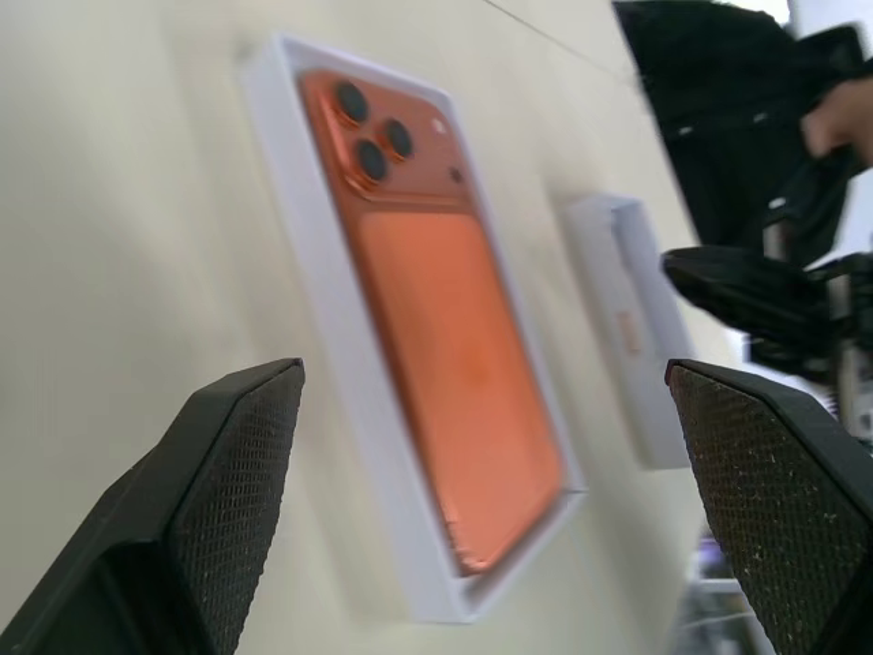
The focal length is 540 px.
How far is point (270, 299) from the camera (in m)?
0.16
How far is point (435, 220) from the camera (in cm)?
20.0
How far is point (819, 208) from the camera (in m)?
0.90
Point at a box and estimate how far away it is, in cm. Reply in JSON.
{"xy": [444, 597], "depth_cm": 15.2}
